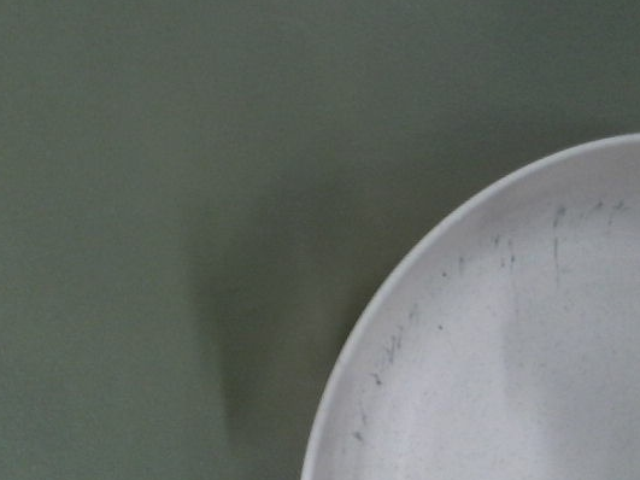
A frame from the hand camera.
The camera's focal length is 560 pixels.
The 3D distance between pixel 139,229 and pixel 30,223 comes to 3.1 cm.
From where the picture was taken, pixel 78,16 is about 16.1 cm away.
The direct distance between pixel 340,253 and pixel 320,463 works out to 6.3 cm.
